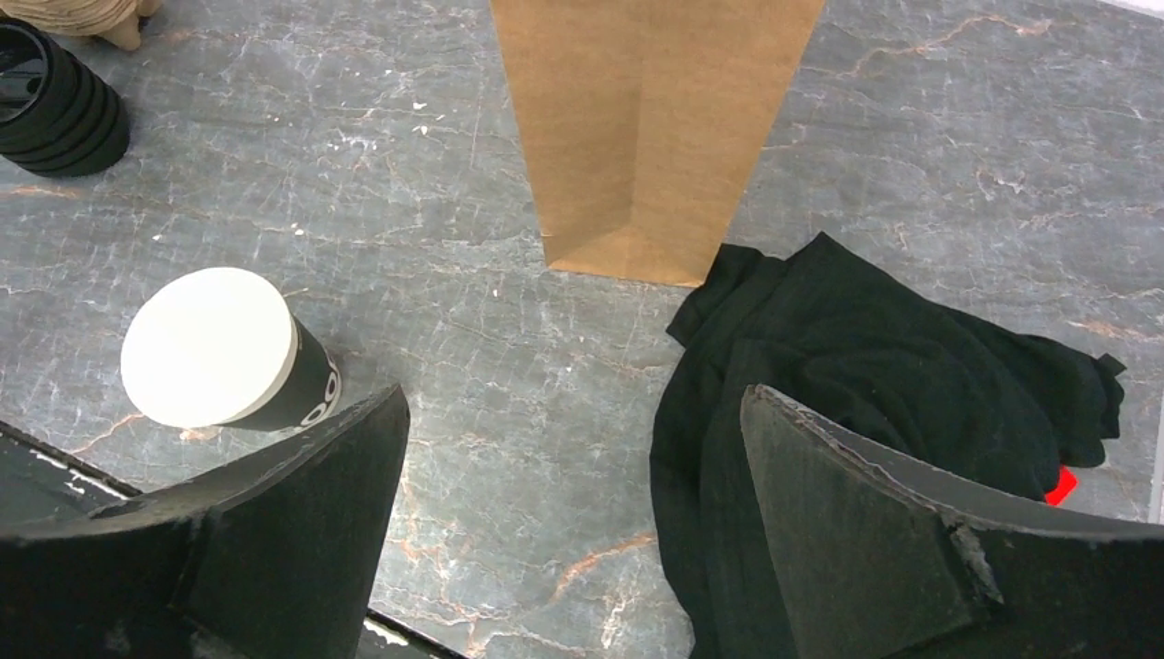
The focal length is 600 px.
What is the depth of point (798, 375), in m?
0.369
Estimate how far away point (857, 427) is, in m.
0.321
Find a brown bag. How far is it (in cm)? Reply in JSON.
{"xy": [648, 78], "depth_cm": 25.4}
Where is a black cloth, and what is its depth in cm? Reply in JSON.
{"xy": [972, 394], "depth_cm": 33.9}
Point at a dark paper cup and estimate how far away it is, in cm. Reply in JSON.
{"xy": [228, 367], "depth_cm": 30.9}
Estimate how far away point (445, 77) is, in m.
0.504
